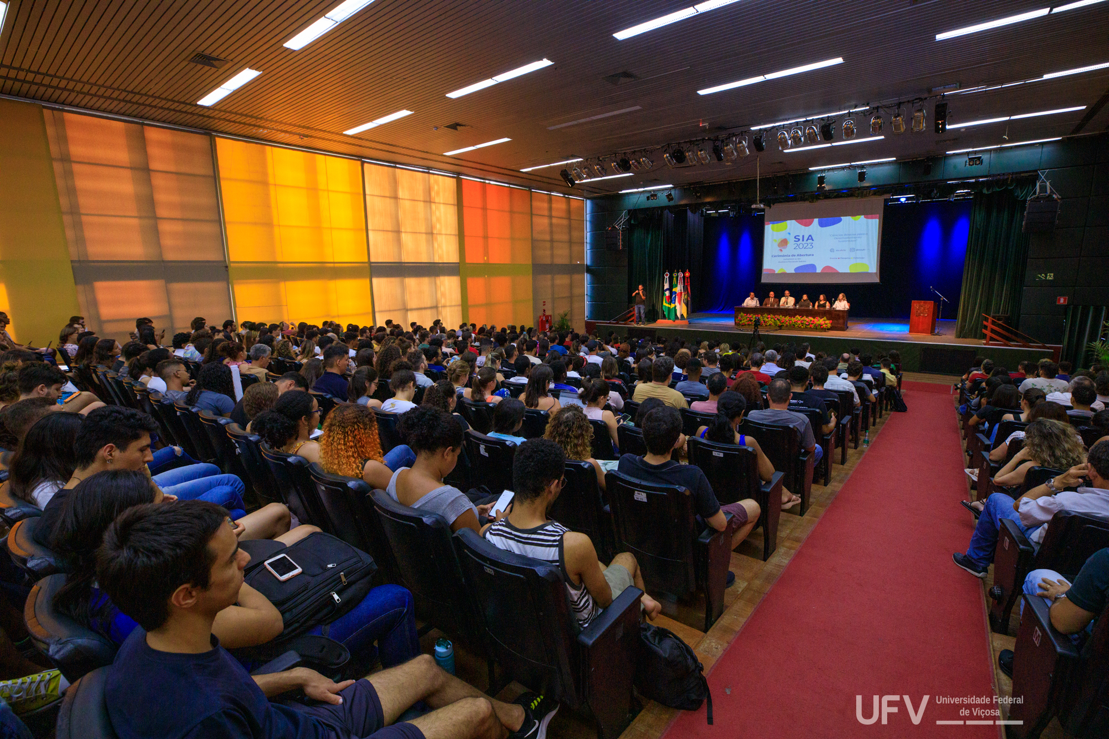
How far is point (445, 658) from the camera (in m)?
2.14
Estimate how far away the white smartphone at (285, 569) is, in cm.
178.5
